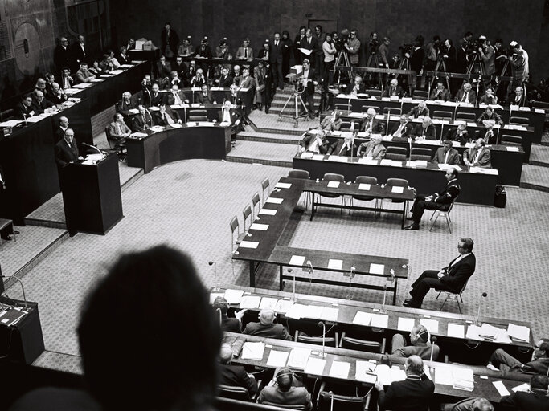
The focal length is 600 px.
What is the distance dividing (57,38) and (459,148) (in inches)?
513

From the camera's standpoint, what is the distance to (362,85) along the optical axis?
18.6m

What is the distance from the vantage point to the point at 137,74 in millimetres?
20370

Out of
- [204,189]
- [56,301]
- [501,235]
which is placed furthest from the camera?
[204,189]

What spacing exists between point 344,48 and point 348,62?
479mm

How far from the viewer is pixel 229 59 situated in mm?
20583

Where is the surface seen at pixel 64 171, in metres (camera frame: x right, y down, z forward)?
(-3.83, -0.62, 11.00)

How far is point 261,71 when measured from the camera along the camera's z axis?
63.9ft

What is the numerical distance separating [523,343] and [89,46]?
60.6 ft

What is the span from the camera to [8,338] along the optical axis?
7.52 m

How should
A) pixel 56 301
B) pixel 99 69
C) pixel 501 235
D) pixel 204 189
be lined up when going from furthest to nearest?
pixel 99 69 > pixel 204 189 > pixel 501 235 > pixel 56 301

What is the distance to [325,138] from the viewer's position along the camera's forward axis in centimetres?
1477

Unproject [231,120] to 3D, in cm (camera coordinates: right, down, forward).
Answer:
(-122, -240, 1688)

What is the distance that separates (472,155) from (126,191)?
310 inches

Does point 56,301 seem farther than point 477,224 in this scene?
No

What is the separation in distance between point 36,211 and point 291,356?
732 centimetres

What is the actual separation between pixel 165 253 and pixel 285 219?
390 inches

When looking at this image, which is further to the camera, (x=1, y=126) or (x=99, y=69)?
(x=99, y=69)

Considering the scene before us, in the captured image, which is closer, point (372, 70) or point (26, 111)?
point (26, 111)

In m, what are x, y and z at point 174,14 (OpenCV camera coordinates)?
(-3.89, -7.39, 23.28)

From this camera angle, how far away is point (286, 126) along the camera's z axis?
18.0 meters

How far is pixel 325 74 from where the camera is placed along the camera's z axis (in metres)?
19.3

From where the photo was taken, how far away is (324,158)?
13800 mm
